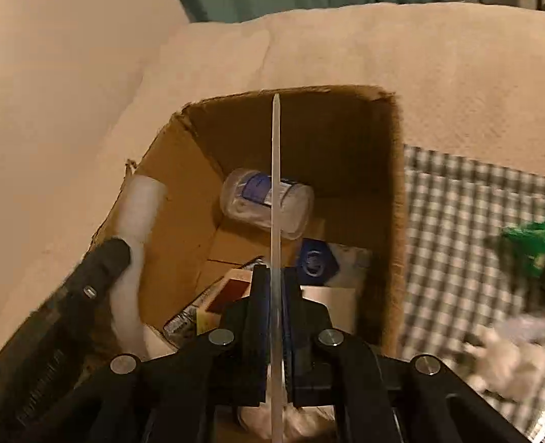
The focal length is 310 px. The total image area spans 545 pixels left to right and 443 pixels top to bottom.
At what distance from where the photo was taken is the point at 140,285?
0.28 m

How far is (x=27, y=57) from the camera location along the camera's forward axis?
0.46 meters

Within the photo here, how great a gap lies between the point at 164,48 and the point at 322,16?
48.2 centimetres

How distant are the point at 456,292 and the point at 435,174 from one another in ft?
0.46

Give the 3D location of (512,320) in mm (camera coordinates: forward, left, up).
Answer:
(209, -212, -94)

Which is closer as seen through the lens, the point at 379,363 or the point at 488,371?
the point at 379,363

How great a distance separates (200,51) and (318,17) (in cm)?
29.0

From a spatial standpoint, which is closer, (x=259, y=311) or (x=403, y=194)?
(x=259, y=311)

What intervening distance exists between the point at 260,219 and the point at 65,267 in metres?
0.39

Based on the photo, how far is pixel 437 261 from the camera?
0.27 meters

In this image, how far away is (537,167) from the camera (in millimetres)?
254

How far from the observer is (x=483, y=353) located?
0.617ft

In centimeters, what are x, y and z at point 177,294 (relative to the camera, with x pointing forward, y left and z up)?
(32.4, 10.2, -8.0)

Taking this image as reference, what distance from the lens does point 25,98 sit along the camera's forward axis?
0.49 m

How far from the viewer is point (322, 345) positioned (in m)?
0.08

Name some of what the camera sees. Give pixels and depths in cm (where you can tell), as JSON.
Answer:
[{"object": "box", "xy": [396, 209], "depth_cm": 17.0}, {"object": "thin clear flat strip", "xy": [275, 168]}, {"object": "clear jar", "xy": [254, 199]}, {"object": "checked cloth", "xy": [452, 240], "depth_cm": 27.8}]

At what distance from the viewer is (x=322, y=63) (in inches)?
17.54

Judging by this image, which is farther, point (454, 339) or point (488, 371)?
point (454, 339)
